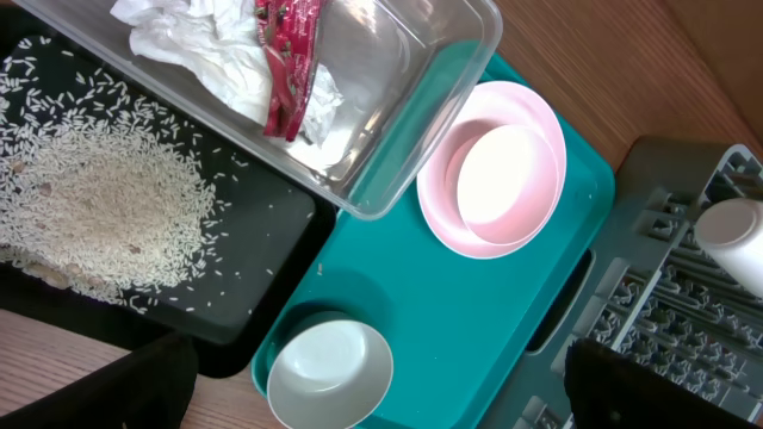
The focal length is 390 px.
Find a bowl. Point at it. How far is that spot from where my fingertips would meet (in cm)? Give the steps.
Where the fingertips would meet: pixel (379, 352), depth: about 9.5 cm
Bowl: pixel (507, 197), depth: about 43.8 cm
Ahead = object depth - fingertip depth = 43.8 - 9.5 = 34.3 cm
Right of the fingertips: about 14.1 cm
Down from the fingertips: about -5.5 cm
Straight-line distance = sqrt(ahead^2 + right^2 + down^2) = sqrt(34.3^2 + 14.1^2 + (-5.5)^2) = 37.5 cm
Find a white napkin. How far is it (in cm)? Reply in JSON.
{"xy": [194, 35], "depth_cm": 27.5}
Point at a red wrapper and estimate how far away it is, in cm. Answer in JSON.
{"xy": [290, 17], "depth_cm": 28.3}
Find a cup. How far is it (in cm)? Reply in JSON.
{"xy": [329, 379], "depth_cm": 41.2}
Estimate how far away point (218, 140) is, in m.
0.33
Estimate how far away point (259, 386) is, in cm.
37.2
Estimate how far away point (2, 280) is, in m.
0.30
